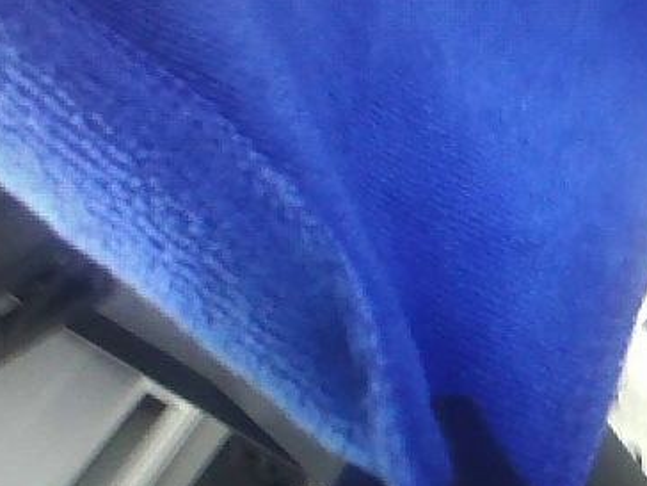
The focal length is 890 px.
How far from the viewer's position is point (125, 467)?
34.0 cm

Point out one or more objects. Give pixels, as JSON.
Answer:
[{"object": "towel", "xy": [345, 72]}]

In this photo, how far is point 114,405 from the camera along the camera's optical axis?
343 mm

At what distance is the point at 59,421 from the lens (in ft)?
1.096

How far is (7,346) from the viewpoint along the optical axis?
0.259 metres

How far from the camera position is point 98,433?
33.8 centimetres

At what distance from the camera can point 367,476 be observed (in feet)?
0.311

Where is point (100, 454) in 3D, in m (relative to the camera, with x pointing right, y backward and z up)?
(-0.080, -0.337, -0.077)

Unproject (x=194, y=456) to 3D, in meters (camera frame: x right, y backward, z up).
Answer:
(-0.048, -0.345, -0.081)

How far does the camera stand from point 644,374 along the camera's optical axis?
1.295m

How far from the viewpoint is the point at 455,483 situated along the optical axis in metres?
0.093
